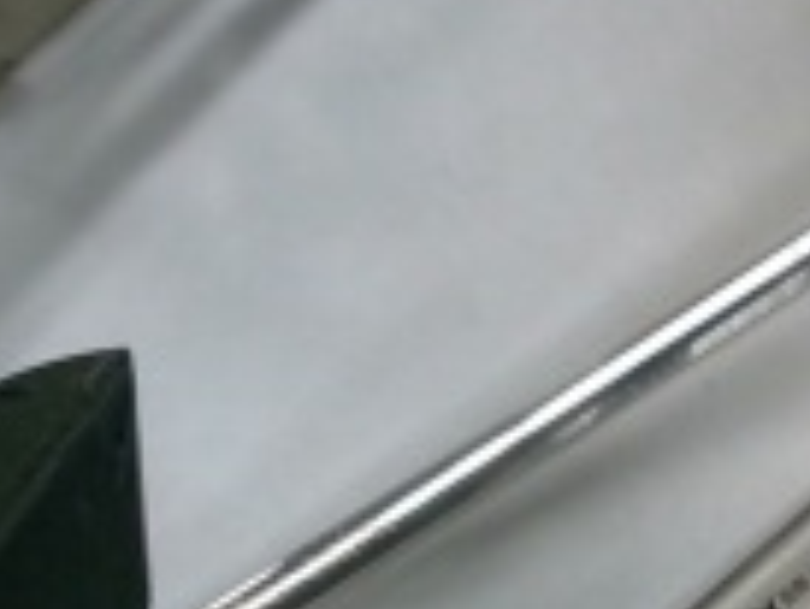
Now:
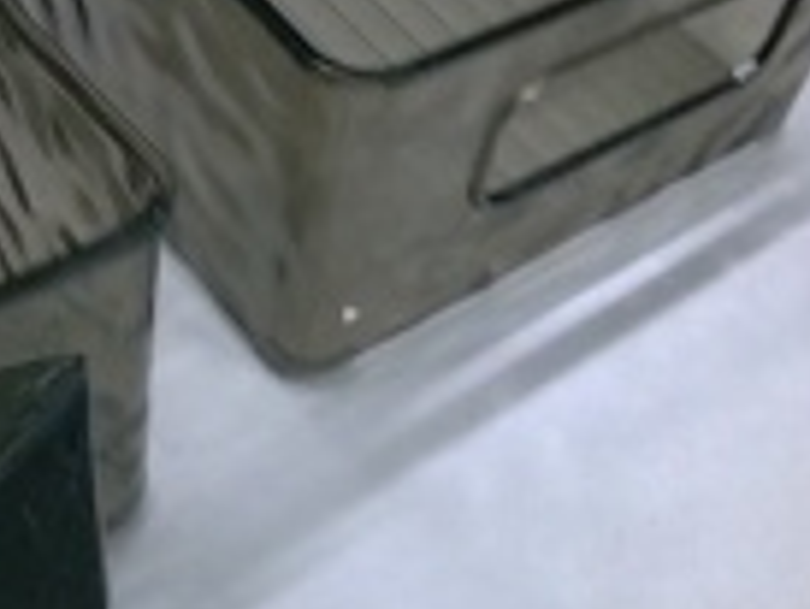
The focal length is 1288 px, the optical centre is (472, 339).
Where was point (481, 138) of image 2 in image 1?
out of view
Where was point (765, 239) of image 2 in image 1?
out of view
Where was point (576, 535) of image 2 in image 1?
[351, 214]
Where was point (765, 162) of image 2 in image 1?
out of view
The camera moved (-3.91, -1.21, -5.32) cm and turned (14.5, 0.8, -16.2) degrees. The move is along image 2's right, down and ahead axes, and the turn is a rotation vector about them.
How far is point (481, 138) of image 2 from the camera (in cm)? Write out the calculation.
In image 1: out of view, so can't triangulate
Estimated depth ≈ 21.3 cm
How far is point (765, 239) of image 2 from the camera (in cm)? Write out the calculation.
In image 1: out of view, so can't triangulate
Estimated depth ≈ 28.8 cm
